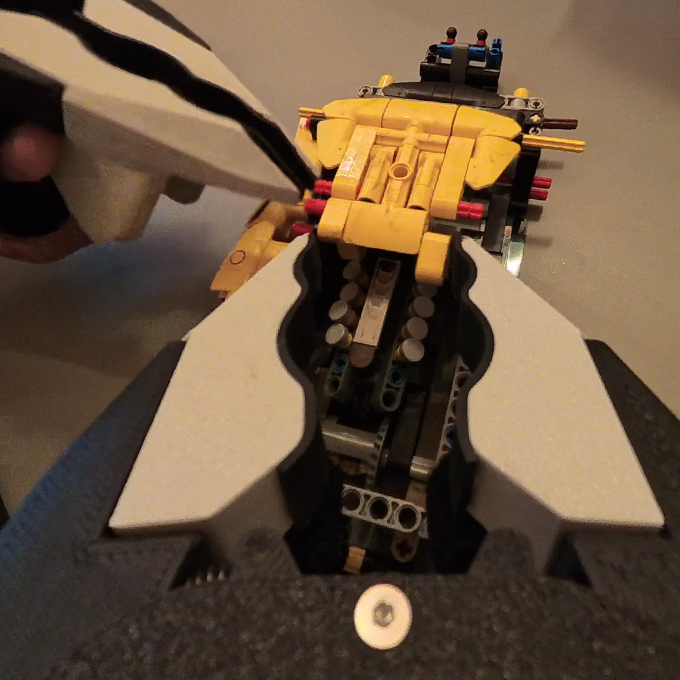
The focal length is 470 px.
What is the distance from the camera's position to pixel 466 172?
140mm

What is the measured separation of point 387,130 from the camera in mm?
153

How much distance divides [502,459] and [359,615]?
3.0 centimetres

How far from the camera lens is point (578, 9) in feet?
0.796

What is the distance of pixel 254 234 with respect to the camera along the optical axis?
0.566 ft

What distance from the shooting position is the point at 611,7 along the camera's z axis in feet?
0.780

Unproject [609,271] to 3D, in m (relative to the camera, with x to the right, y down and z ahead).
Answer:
(0.116, -0.030, 0.187)

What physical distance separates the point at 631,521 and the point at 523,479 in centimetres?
1.4

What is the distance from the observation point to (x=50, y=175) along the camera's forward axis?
0.158 m

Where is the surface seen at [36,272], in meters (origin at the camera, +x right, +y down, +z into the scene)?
(-0.152, -0.038, 0.260)

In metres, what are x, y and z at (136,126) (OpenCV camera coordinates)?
(-0.053, -0.059, 0.129)

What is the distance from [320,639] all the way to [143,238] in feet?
0.781

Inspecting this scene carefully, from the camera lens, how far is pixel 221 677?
5.1cm

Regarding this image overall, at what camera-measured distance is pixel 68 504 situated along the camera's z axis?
0.072m

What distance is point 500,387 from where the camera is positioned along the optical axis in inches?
3.19
